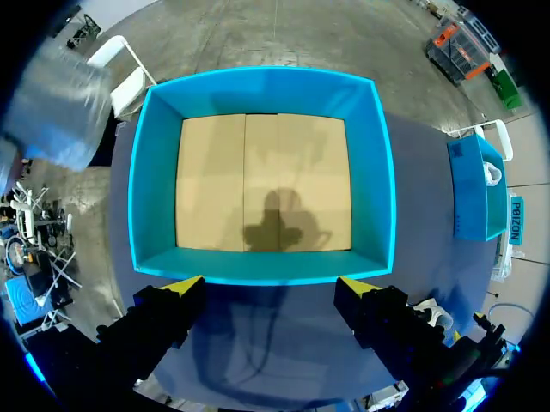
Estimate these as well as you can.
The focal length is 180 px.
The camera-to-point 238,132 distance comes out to 336 mm.
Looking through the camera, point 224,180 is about 337 mm away.
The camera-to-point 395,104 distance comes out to 1138 mm.
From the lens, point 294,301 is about 343 mm away.
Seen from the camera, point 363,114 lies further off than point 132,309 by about 197 mm.
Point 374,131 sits 228 mm from the camera.
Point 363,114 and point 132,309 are 358 mm apart.
